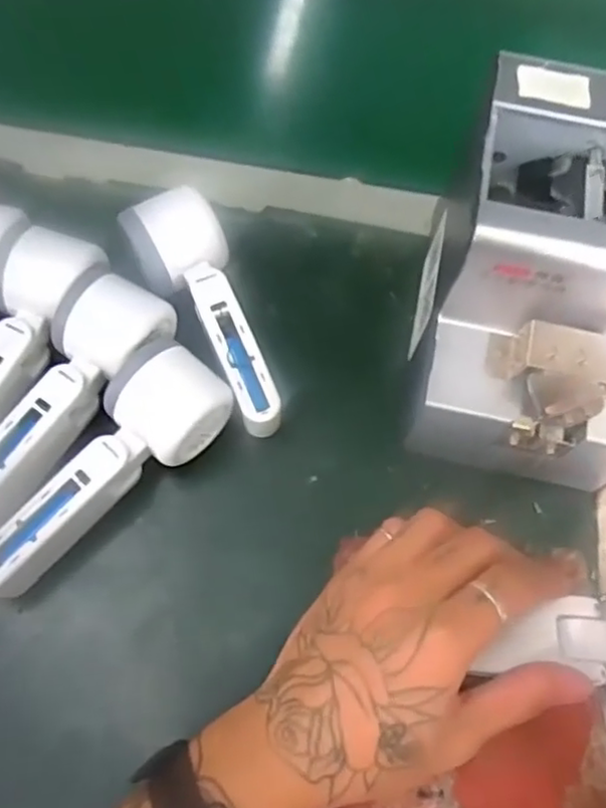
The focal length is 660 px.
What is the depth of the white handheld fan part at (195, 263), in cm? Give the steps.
Opposite edges: (156, 194), (265, 437)
Real span ≈ 16.2 cm
Span in the image = sqrt((265 - 156)^2 + (437 - 194)^2) = 266 px
Depth = focal length * real span / span in the image = 660 * 16.2 / 266 = 40.2 cm
